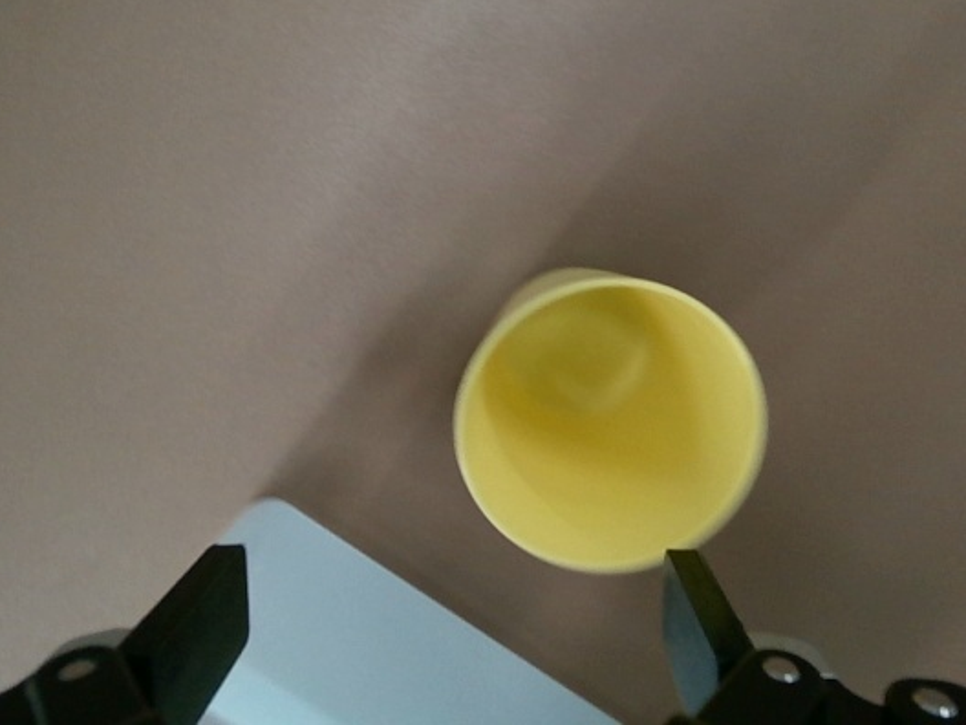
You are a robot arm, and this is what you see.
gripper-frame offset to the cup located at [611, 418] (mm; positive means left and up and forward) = [-49, 10, 90]
